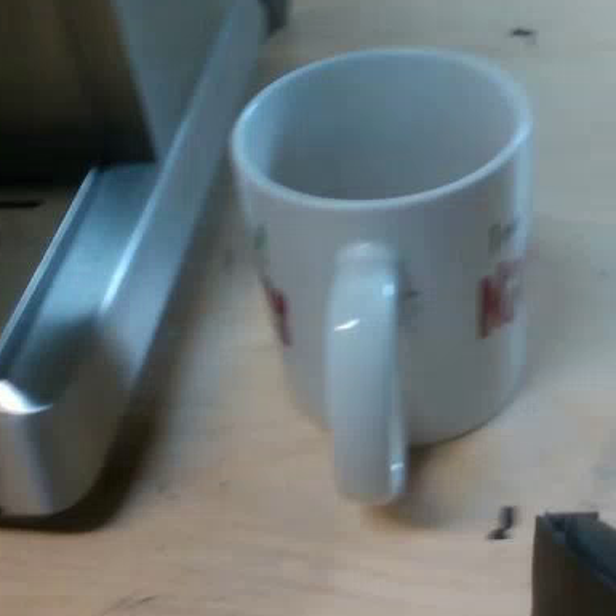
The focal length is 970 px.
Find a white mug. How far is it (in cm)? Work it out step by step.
Position in the image: (383, 160)
Endpoints: (360, 53), (455, 435)
Span in pixels = √((455 - 360)² + (435 - 53)²) = 394 px
True span ≈ 12.1 cm
Distance = focal length · true span / span in pixels = 970 · 12.1 / 394 = 29.8 cm
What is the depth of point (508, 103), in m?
0.276
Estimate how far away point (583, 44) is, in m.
0.469
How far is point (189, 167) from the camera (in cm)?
37.4
